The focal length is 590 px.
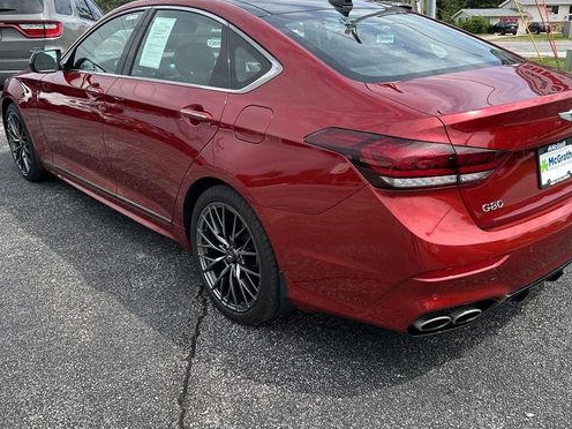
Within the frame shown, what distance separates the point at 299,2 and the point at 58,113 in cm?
212

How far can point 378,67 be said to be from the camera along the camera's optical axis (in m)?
2.62

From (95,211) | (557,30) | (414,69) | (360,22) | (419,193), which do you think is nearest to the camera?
(419,193)

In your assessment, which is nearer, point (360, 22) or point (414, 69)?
point (414, 69)

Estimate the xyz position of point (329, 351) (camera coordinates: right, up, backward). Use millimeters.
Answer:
(204, -640, -2768)

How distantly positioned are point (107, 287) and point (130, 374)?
91cm

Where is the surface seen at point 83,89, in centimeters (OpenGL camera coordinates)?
(-136, 84, -397)

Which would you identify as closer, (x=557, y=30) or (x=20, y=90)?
(x=20, y=90)

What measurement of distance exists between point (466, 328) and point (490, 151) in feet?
3.69

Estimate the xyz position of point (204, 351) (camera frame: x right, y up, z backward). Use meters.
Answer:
(-0.38, -0.65, -2.82)

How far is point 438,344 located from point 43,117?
3518 millimetres

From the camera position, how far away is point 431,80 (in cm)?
250

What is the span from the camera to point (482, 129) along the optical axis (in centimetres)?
216

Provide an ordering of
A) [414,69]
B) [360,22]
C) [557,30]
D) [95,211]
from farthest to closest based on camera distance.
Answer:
[557,30] > [95,211] > [360,22] > [414,69]

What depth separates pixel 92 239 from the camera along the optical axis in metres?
4.15

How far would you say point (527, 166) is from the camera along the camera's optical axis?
234 cm

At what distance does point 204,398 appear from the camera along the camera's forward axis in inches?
98.0

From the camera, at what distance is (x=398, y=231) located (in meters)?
2.12

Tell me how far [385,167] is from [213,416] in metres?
1.20

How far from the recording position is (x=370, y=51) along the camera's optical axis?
2.78 meters

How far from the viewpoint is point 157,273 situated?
3.61 m

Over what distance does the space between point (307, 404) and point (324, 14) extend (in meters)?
2.00

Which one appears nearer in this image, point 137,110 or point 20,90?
point 137,110
